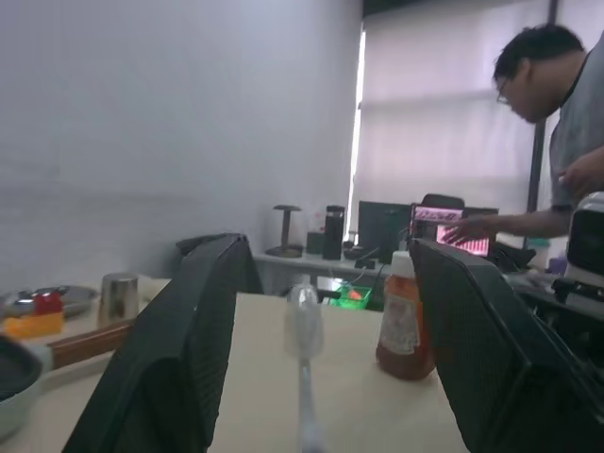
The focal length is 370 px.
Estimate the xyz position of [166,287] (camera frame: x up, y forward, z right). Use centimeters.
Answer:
(-1.2, 7.2, -2.6)

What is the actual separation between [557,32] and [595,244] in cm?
98.5

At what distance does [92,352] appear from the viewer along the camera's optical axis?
1.533 feet

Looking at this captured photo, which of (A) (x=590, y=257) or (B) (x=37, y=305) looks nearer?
(A) (x=590, y=257)

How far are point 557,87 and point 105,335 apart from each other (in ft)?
3.708

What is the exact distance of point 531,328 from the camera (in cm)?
6.3

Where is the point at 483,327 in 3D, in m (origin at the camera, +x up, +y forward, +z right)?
(-0.018, 0.067, 0.033)

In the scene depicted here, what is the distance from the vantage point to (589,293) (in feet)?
0.732

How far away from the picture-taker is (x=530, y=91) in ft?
3.101

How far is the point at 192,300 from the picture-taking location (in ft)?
0.219

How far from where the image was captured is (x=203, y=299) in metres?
0.069

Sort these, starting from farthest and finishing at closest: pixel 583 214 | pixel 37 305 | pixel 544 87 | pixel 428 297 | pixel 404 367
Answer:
pixel 544 87, pixel 37 305, pixel 404 367, pixel 583 214, pixel 428 297

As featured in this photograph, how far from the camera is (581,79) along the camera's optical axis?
2.949 feet

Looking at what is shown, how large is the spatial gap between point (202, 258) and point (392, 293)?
436 mm

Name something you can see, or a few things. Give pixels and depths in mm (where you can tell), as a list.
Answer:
- person (558, 122)
- orange bottle (405, 316): 466 mm

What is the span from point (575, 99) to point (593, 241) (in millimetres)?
901

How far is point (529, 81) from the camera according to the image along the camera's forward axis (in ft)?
3.093

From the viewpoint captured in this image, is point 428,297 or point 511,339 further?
point 428,297
